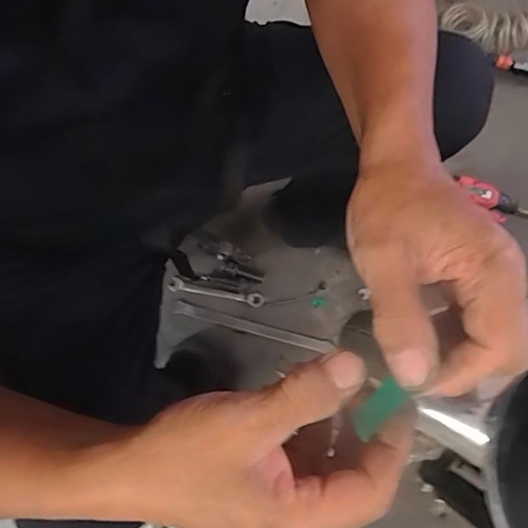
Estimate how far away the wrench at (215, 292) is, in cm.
86.6
